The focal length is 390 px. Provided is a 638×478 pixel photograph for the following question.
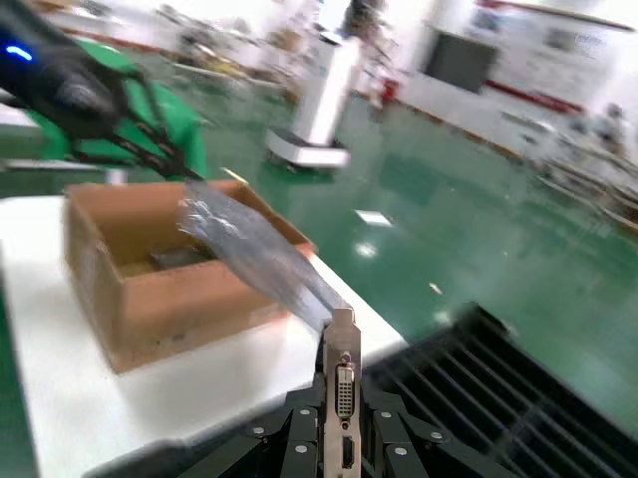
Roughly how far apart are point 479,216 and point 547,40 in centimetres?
385.6

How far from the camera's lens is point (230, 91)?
17.891ft

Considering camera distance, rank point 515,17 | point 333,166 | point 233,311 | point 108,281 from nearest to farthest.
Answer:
point 108,281 → point 233,311 → point 333,166 → point 515,17

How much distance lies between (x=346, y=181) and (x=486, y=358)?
3099 millimetres

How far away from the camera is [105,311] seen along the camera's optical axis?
518 millimetres

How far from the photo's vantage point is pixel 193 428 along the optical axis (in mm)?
495

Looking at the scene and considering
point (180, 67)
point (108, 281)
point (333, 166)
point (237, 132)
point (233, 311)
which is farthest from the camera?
point (180, 67)

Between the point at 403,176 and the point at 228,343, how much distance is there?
12.729 ft

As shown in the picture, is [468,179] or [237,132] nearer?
[237,132]

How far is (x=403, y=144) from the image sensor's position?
5.495 metres

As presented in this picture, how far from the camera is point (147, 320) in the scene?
510 mm

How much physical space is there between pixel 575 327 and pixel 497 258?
30.47 inches

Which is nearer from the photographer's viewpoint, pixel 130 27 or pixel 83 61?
pixel 83 61

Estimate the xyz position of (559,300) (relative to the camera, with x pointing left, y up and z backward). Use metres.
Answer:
(-1.734, -0.426, -2.815)

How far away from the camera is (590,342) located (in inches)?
96.39

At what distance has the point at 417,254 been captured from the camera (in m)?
2.761

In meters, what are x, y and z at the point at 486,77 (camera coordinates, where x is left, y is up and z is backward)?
(-2.725, 2.707, -6.372)

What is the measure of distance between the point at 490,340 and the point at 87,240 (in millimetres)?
618

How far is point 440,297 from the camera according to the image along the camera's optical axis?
236.6 centimetres

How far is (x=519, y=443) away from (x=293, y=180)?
294.5 centimetres

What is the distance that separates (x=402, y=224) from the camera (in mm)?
3138

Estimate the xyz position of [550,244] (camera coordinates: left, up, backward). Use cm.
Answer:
(-226.8, -2.8, -383.0)

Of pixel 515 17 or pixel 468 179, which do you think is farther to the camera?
pixel 515 17
